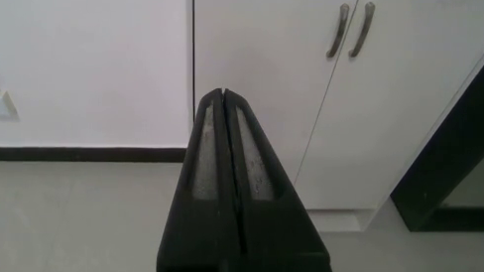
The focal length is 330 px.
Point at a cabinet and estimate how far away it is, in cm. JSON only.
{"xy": [278, 61], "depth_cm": 57.9}
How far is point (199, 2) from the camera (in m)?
0.493
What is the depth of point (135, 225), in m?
1.038
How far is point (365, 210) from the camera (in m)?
0.978
